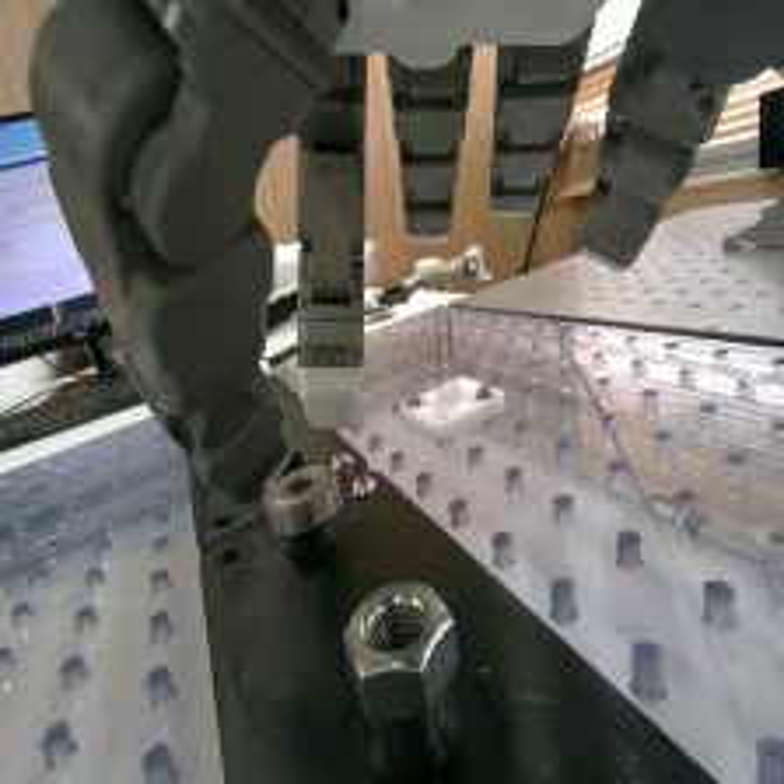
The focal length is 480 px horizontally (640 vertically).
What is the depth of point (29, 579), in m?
0.20
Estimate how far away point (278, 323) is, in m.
1.05
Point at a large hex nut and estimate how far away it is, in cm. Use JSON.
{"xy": [421, 666], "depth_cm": 8.0}
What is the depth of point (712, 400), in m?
0.19
